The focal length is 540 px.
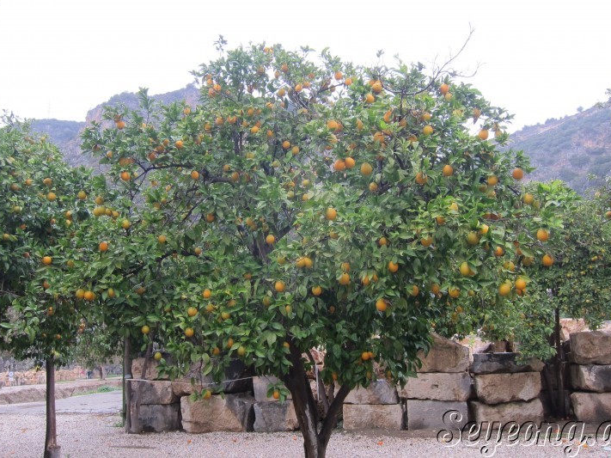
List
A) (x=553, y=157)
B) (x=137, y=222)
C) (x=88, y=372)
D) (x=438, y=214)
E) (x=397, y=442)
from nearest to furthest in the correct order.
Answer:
(x=438, y=214), (x=137, y=222), (x=397, y=442), (x=88, y=372), (x=553, y=157)

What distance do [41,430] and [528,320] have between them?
31.0 feet

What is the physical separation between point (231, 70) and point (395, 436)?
6.29 metres

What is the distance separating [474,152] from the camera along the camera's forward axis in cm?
332

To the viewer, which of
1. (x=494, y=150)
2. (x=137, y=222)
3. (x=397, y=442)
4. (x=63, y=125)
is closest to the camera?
(x=494, y=150)

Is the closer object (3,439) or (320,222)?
(320,222)

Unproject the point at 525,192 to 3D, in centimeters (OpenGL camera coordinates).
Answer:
(136, 23, -334)

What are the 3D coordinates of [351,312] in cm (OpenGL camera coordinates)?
(32, -57, -369)

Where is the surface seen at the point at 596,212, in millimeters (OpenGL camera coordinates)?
(4590, 258, -8518)

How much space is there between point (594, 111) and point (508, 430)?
4021 centimetres

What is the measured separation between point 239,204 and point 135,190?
36.3 inches

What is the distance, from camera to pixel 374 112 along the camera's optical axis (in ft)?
11.0

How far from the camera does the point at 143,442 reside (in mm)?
8911

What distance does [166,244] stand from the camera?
403cm

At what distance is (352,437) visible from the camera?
8402 millimetres

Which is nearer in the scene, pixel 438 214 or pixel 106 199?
pixel 438 214

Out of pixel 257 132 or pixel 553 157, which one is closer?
pixel 257 132

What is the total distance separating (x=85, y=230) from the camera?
4.34 meters

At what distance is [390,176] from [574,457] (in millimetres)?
5525

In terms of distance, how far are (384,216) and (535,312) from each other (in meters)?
6.17

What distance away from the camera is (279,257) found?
3.39 metres

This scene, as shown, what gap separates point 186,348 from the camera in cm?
359

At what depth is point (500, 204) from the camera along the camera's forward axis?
130 inches
